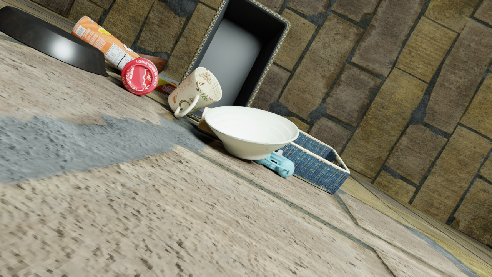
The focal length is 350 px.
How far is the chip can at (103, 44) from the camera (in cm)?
92.1
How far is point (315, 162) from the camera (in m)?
0.827
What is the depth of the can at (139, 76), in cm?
78.6
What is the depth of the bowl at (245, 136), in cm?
65.8
